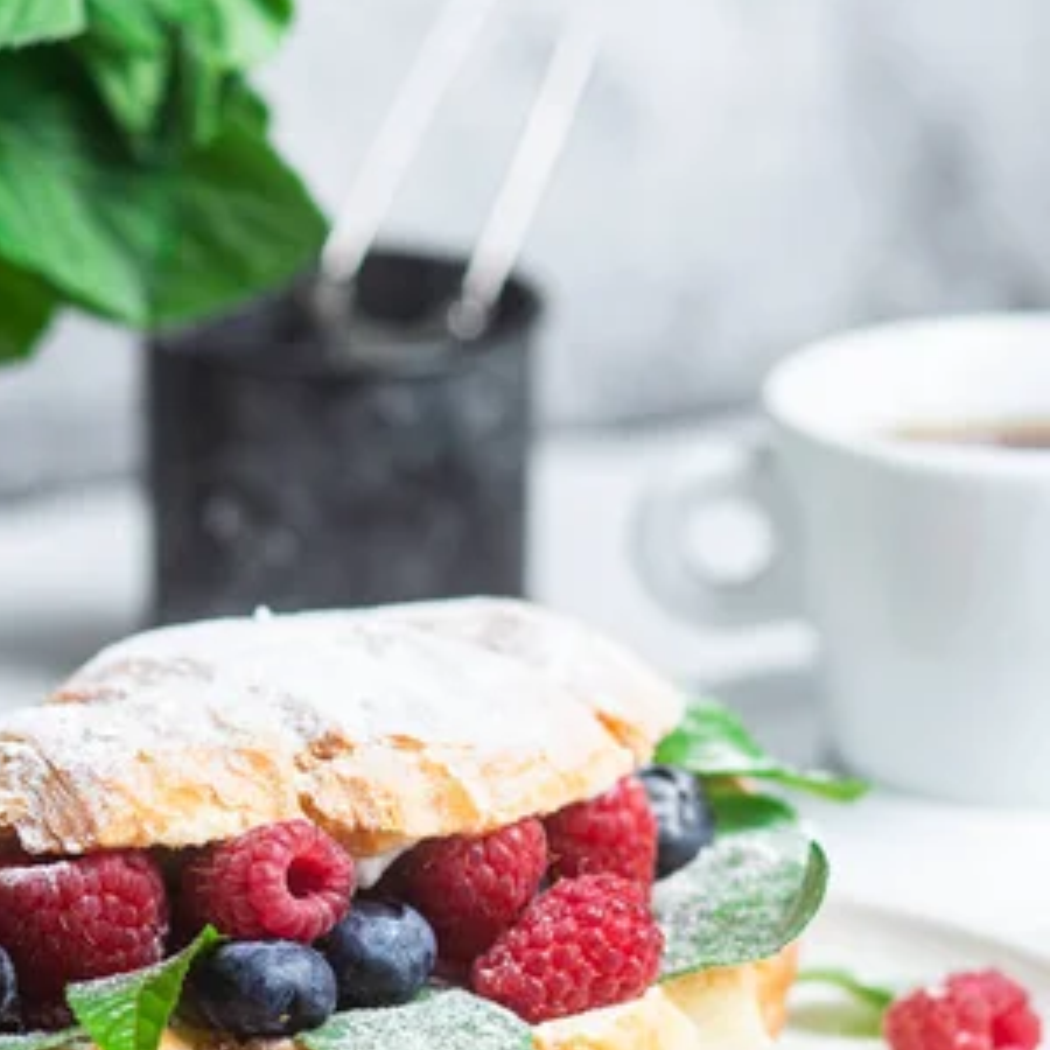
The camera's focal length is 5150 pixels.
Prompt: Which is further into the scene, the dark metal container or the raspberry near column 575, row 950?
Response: the dark metal container

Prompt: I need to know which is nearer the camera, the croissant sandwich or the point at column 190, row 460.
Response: the croissant sandwich

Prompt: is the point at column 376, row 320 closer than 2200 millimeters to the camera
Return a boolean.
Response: true

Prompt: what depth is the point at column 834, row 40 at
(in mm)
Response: roughly 1092 millimeters

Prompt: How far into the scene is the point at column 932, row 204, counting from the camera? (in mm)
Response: roughly 1125 millimeters

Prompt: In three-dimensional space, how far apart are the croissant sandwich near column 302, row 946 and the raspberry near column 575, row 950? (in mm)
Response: roughly 37 millimeters

